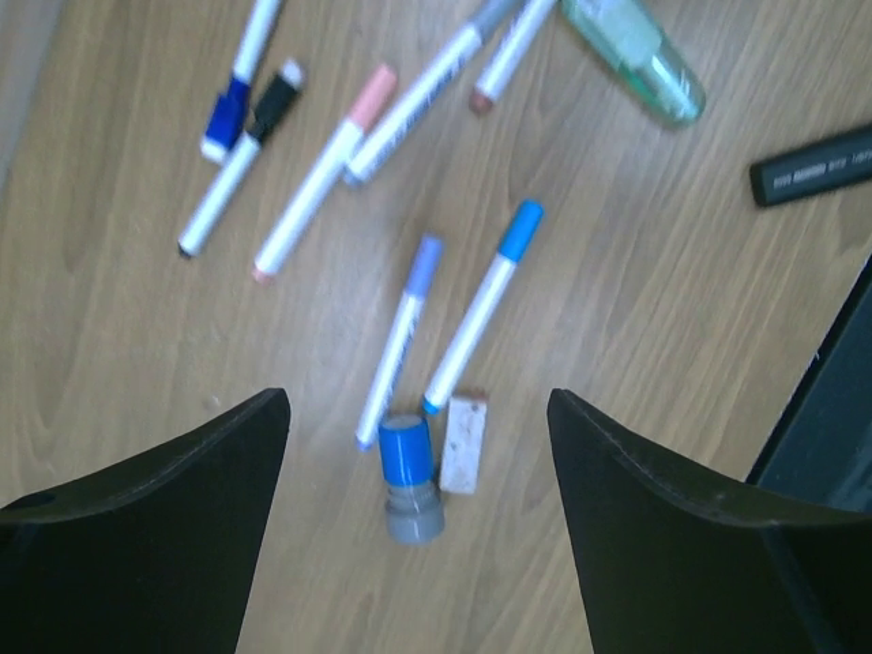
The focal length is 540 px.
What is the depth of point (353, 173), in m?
0.262
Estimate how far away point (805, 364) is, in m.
0.288
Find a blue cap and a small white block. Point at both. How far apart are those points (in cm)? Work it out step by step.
Blue cap: at (519, 235), depth ≈ 26.6 cm
Small white block: at (468, 412), depth ≈ 28.7 cm
Difference across the image ≈ 9.5 cm
Depth difference = 28.7 - 26.6 = 2.1 cm
Distance = √(difference across the image² + depth difference²) = √(9.5² + 2.1²) = 9.7 cm
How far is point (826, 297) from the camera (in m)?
0.279
